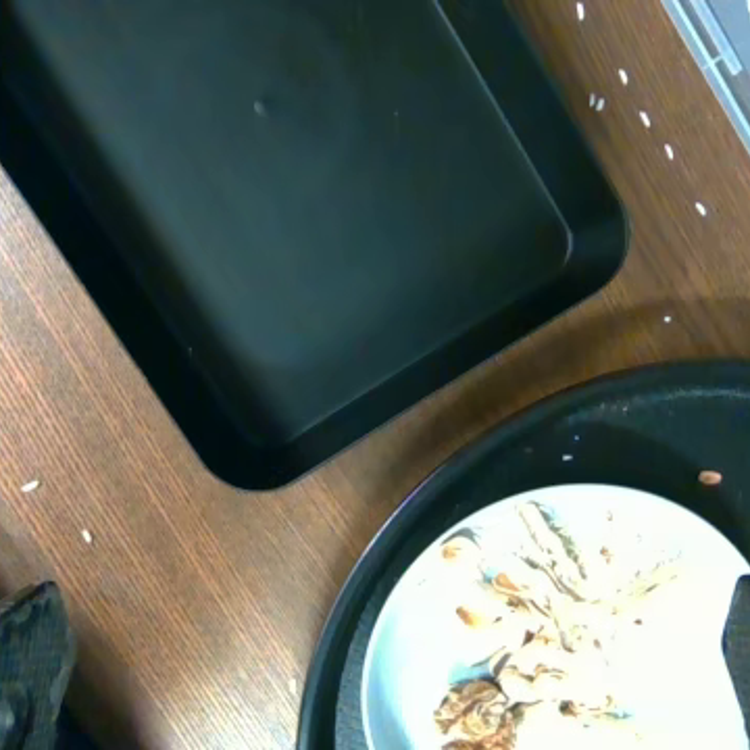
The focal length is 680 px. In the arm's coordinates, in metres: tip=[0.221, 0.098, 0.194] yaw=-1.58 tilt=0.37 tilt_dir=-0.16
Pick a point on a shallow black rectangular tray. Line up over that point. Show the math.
Shallow black rectangular tray: at (303, 167)
Where the gripper would land: (374, 416)
Gap right in the image: about -0.031 m
Gap up in the image: about 0.104 m
Image right, in the arm's axes = (cos(yaw), sin(yaw)) = (cos(-1.58), sin(-1.58)) = (-0.009, -1.000)
Image up, in the arm's axes = (-sin(yaw), cos(yaw)) = (1.000, -0.009)
Move = gap right * image right + gap up * image up = -0.031 * (-0.009, -1.000) + 0.104 * (1.000, -0.009) = (0.104, 0.030) m
New position = tip + move = (0.221, 0.098) + (0.104, 0.030) = (0.325, 0.128) m
Length of the move = sqrt(0.104^2 + 0.030^2) = 0.108 m
Lined up before the move (within 0.02 m)? 0.108 >= 0.02, so no
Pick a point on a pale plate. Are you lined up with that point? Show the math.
Pale plate: at (678, 690)
Where the gripper would land: (374, 416)
Gap right in the image: about 0.143 m
Gap up in the image: about -0.131 m
Image right, in the arm's axes = (cos(yaw), sin(yaw)) = (cos(-1.58), sin(-1.58)) = (-0.009, -1.000)
Image up, in the arm's axes = (-sin(yaw), cos(yaw)) = (1.000, -0.009)
Move = gap right * image right + gap up * image up = 0.143 * (-0.009, -1.000) + (-0.131) * (1.000, -0.009) = (-0.132, -0.142) m
New position = tip + move = (0.221, 0.098) + (-0.132, -0.142) = (0.089, -0.044) m
Length of the move = sqrt((-0.132)^2 + (-0.142)^2) = 0.194 m
Lined up (within 0.02 m)? 0.194 >= 0.02, so no
